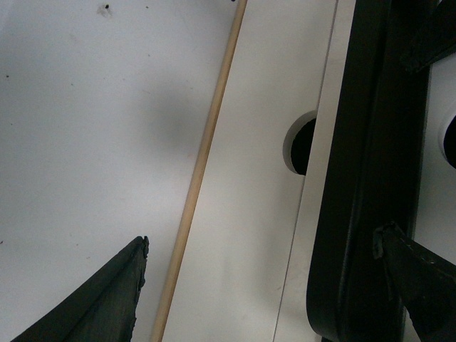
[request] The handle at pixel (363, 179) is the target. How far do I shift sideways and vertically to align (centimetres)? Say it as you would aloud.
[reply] Four centimetres to the right, then two centimetres up.
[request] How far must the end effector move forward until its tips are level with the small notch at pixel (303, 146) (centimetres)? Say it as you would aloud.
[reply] Eight centimetres.
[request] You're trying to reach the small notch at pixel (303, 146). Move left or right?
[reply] Right.
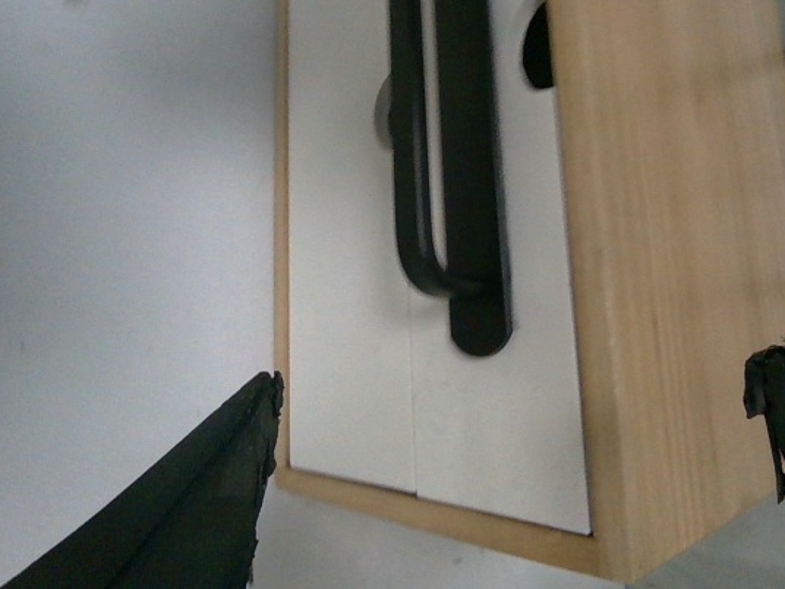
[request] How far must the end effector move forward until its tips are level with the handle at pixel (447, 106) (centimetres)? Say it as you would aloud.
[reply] Thirteen centimetres.
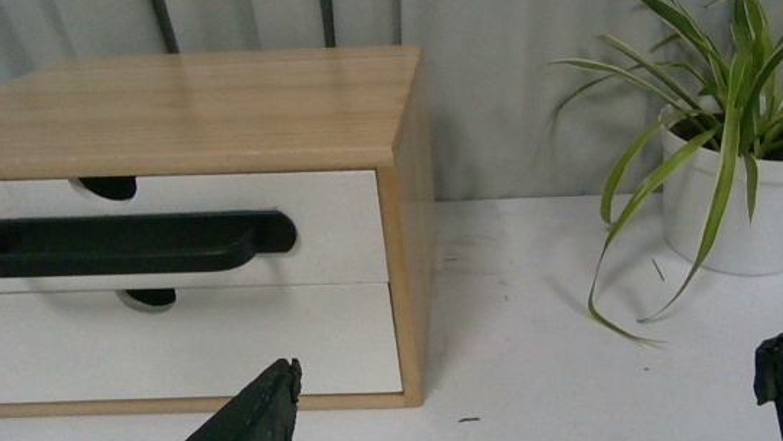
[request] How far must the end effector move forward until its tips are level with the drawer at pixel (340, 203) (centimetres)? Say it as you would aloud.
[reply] Twenty-three centimetres.
